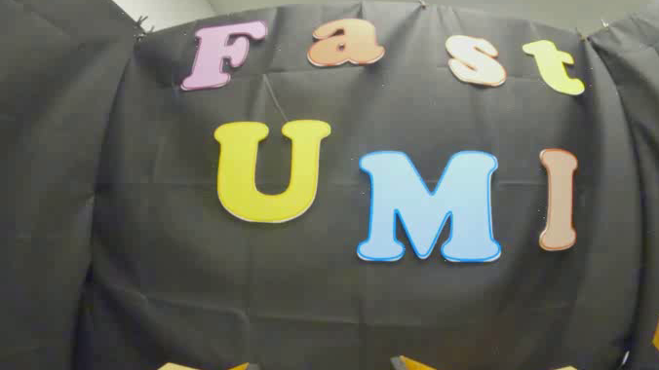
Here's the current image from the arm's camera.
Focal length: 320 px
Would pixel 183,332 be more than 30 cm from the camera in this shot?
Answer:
Yes
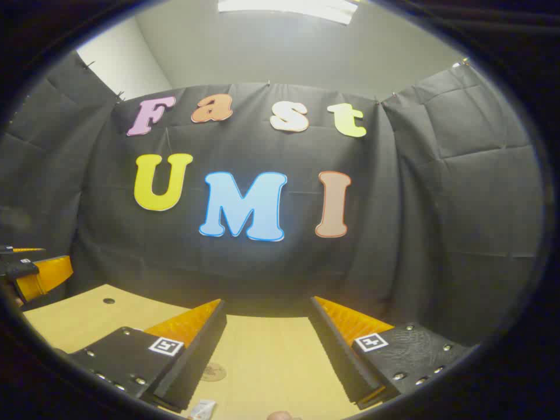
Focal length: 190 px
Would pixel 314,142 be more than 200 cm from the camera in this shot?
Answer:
No
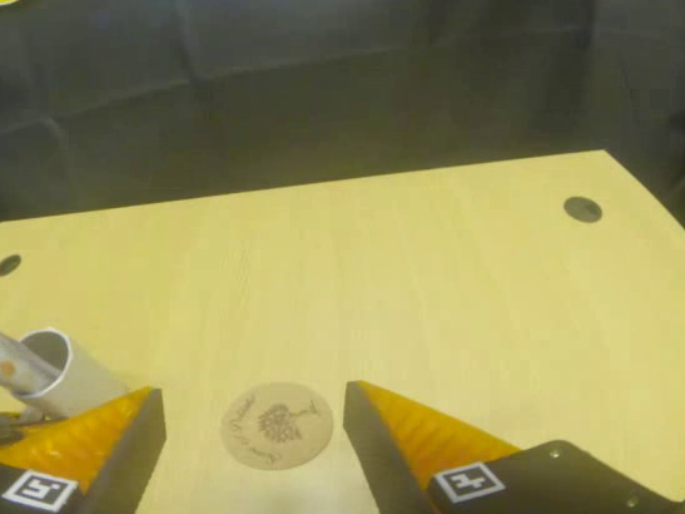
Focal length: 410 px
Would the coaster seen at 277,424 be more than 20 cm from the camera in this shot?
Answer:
Yes
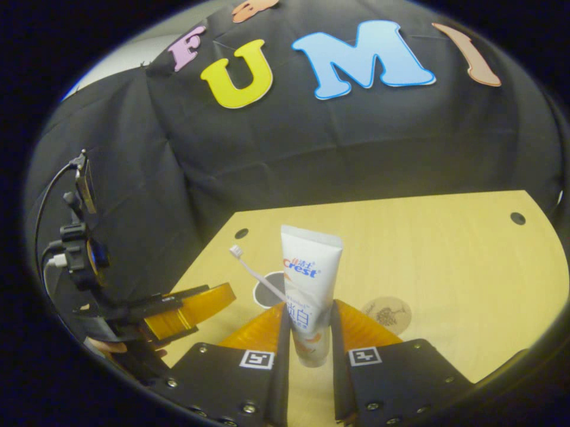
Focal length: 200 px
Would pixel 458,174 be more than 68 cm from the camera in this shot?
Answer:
No
